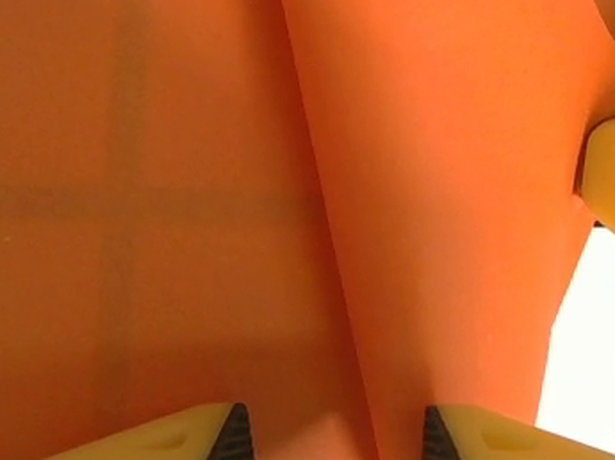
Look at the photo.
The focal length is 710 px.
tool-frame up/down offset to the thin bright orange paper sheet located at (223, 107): up 40 mm
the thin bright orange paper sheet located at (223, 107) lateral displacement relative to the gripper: left 15 mm
